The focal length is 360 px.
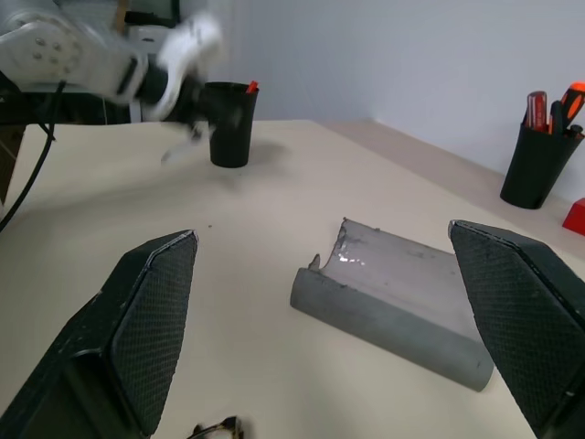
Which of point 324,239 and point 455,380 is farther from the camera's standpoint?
point 324,239

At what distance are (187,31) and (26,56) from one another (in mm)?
159

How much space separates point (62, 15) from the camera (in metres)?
0.29

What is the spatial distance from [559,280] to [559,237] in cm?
50.8

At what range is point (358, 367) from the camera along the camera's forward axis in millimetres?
251

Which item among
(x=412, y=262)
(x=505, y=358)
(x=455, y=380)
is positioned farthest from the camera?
(x=412, y=262)

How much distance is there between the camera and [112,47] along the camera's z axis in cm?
31.6

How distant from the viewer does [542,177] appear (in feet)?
1.68

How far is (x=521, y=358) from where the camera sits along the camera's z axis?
0.231ft

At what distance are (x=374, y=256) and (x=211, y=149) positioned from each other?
316 millimetres

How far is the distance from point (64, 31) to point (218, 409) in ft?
1.00

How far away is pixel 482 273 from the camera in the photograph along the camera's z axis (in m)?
0.08

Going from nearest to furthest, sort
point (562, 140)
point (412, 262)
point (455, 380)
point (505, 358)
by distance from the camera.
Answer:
point (505, 358) → point (455, 380) → point (412, 262) → point (562, 140)

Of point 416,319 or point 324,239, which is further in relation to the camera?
point 324,239

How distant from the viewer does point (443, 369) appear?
0.812 feet

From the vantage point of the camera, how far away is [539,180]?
0.52 metres

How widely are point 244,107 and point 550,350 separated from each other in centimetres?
49.1

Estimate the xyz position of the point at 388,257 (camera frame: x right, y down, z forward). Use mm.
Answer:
(95, 37, 339)

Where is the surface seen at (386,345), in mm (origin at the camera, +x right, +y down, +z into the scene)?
(72, 94, 264)

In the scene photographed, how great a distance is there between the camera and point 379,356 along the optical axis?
0.26 metres

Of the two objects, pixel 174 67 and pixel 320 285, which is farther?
pixel 174 67

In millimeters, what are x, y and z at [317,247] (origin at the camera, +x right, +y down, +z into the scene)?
(31, 31, 381)

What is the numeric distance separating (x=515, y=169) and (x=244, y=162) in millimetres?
410
